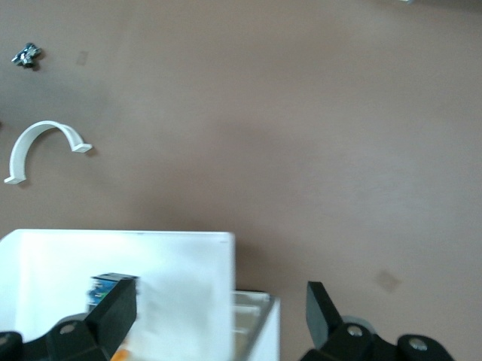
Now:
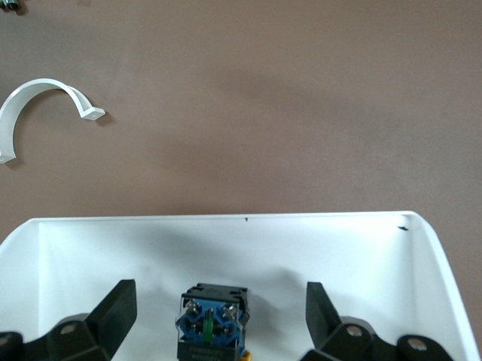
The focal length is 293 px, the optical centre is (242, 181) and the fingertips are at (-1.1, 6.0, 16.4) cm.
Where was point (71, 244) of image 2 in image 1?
[50, 251]
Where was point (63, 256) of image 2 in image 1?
[41, 261]
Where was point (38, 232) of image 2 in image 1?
[21, 240]
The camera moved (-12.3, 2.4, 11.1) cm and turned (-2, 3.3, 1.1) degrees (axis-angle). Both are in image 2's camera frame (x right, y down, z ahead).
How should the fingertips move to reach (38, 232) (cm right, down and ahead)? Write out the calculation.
Same point in image 1: (21, 240)
Lens distortion: small
Without the rotation = (21, 240) rotated by (2, -3.3, -1.1) degrees = (-4, 236)
Disparity in x = -4 - 38 = -42 px
Pixels from centre = -4 - 242 = -246 px
Depth = (focal length × move right - pixels from centre × move ahead) / disparity = (293 × (-12.3) - (-246) × 11.1) / (-42) = (-3603.9 - (-2730.6)) / (-42) = -873.3 / (-42) = 20.8 cm
Right of the camera ≈ -14.7 cm
Down from the camera ≈ 3.6 cm
From the fingertips = (right, down, depth) - fingertips = (-14.7, 3.6, 20.8) - (-1.1, 6.0, 16.4) = (-13.6, -2.4, 4.4) cm
Would the fingertips close on that exact spot? no
